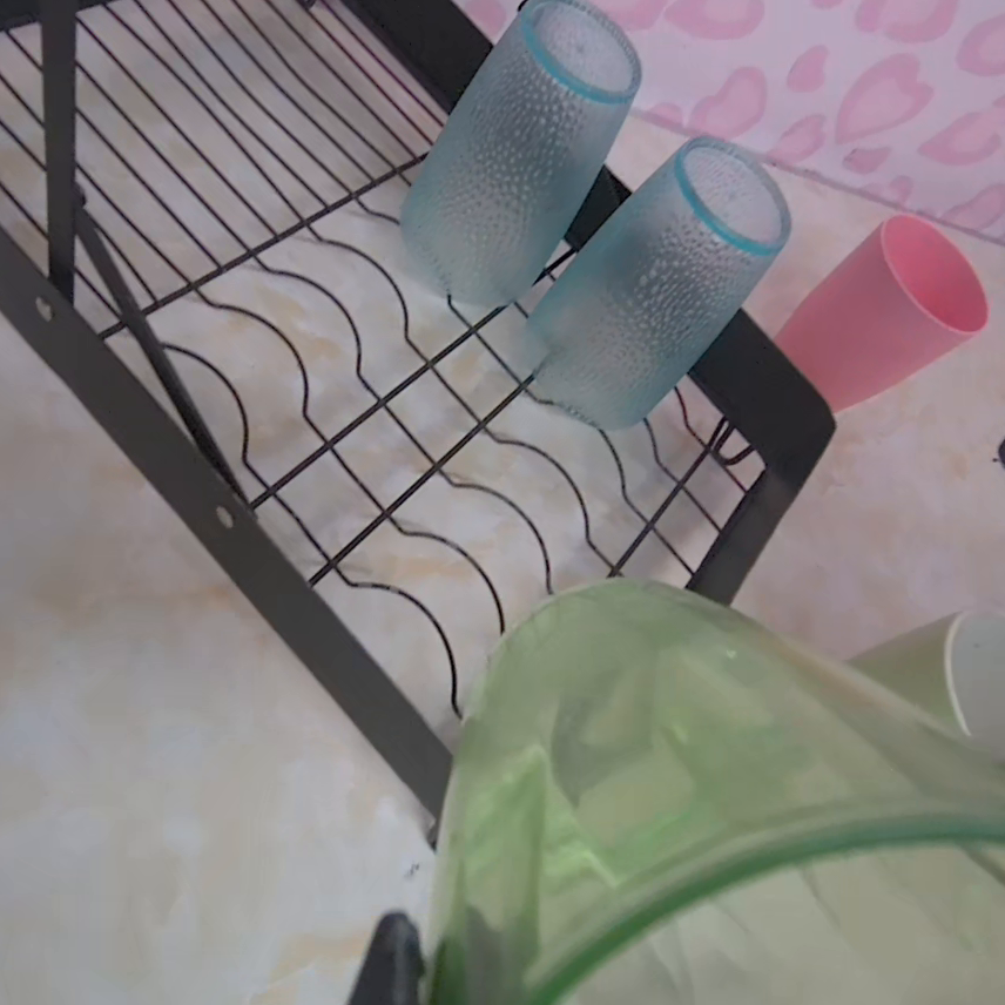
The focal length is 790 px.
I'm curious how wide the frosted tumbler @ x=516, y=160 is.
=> 6.9 cm
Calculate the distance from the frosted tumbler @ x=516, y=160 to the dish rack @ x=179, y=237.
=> 15.4 cm
